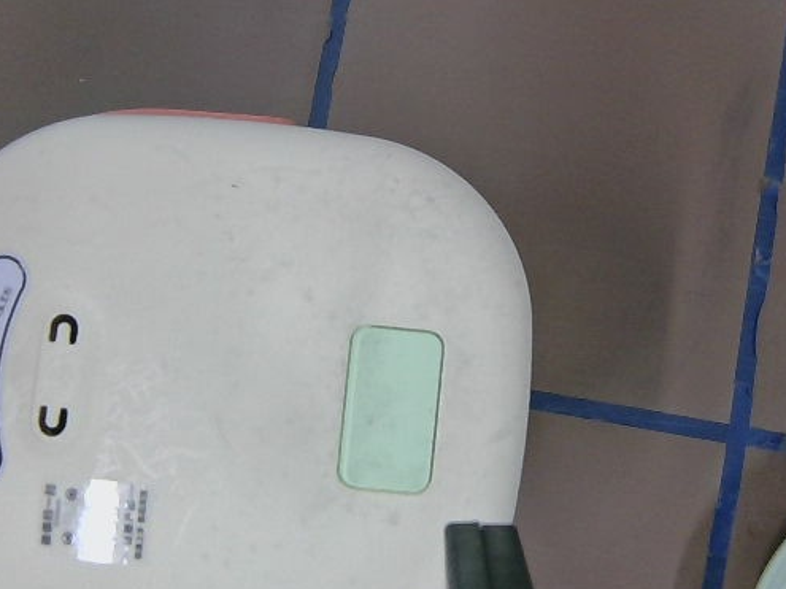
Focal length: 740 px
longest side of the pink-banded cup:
Not visible
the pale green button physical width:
2.6 cm
